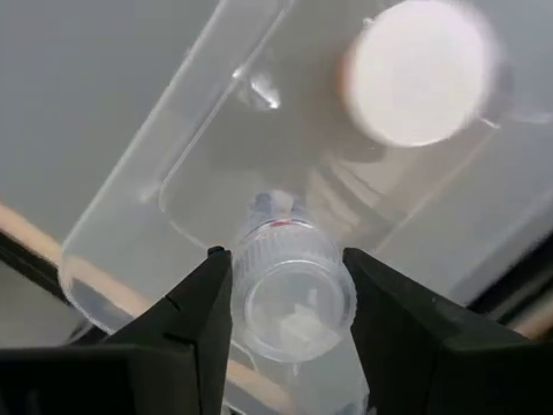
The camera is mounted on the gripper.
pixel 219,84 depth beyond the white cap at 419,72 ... 0.07 meters
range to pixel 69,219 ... 0.22 meters
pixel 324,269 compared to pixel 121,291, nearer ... pixel 324,269
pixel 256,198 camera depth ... 0.21 meters
